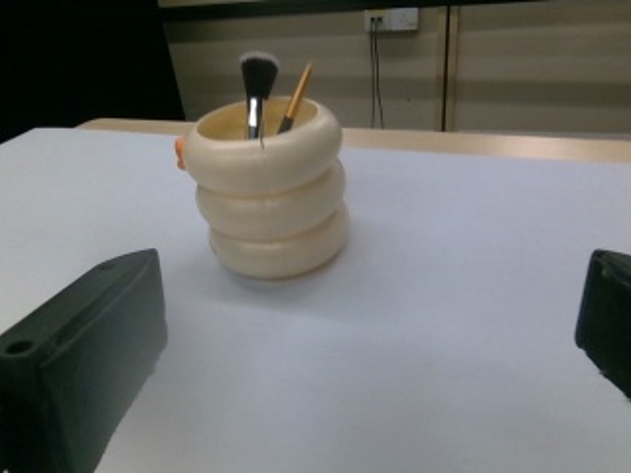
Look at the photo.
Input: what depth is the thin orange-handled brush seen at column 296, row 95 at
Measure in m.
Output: About 0.291 m from the camera.
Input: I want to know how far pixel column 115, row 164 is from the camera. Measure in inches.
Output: Approximately 19.6 in.
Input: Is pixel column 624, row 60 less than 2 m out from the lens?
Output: Yes.
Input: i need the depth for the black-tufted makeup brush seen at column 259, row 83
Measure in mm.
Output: I'd say 293 mm.
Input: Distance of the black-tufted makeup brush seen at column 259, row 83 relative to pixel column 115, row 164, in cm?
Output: About 28.0 cm.
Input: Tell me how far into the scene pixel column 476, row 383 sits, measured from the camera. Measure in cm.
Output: I'd say 20.9 cm.
